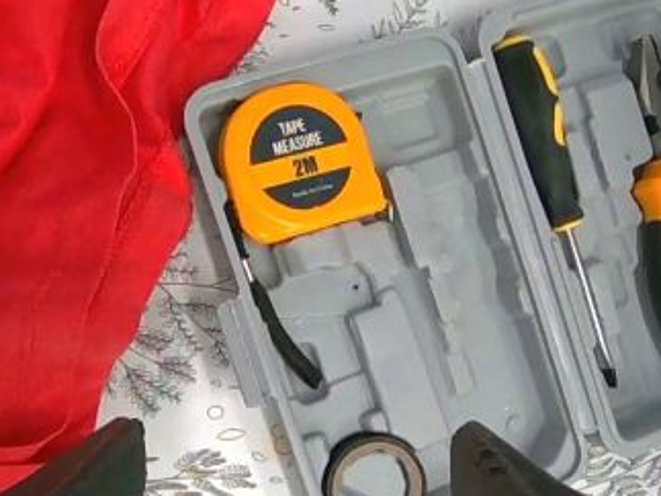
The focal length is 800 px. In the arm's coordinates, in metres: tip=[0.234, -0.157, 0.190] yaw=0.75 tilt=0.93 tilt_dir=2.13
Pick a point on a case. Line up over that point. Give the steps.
Case: pixel (438, 314)
Spot straight below the gripper: (192, 394)
Gap right in the image ≈ 0.101 m
Gap up in the image ≈ 0.033 m
Image right, in the arm's axes = (cos(yaw), sin(yaw)) = (cos(0.75), sin(0.75)) = (0.732, 0.682)
Image up, in the arm's axes = (-sin(yaw), cos(yaw)) = (-0.682, 0.732)
Move = gap right × image right + gap up × image up = 0.101 × (0.732, 0.682) + 0.033 × (-0.682, 0.732) = (0.051, 0.093) m
Target = tip + move = (0.234, -0.157) + (0.051, 0.093) = (0.285, -0.064) m
Length of the move = √(0.051² + 0.093²) = 0.106 m
Lined up before moving (within 0.02 m)? 0.106 ≥ 0.02, so no
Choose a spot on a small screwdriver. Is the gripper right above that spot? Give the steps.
Small screwdriver: pixel (520, 60)
Spot straight below the gripper: (192, 394)
Gap right in the image ≈ 0.133 m
Gap up in the image ≈ 0.138 m
Image right, in the arm's axes = (cos(yaw), sin(yaw)) = (cos(0.75), sin(0.75)) = (0.732, 0.682)
Image up, in the arm's axes = (-sin(yaw), cos(yaw)) = (-0.682, 0.732)
Move = gap right × image right + gap up × image up = 0.133 × (0.732, 0.682) + 0.138 × (-0.682, 0.732) = (0.003, 0.192) m
Target = tip + move = (0.234, -0.157) + (0.003, 0.192) = (0.237, 0.035) m
Length of the move = √(0.003² + 0.192²) = 0.192 m
Lined up (within 0.02 m)? 0.192 ≥ 0.02, so no
